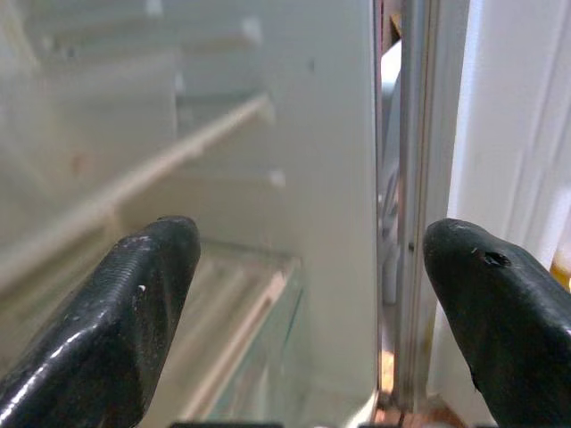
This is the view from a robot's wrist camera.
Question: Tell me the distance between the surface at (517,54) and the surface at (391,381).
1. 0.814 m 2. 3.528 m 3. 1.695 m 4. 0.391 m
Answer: 4

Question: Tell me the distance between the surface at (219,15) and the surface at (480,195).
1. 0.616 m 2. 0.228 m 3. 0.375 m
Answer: 2

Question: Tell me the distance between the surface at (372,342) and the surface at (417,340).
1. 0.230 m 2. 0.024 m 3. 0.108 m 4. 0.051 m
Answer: 4

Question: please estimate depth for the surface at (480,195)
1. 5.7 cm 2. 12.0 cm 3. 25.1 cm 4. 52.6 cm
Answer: 3

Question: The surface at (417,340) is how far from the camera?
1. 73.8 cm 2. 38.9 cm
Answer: 2

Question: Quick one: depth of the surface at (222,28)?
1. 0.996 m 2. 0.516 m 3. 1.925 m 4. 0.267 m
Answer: 4

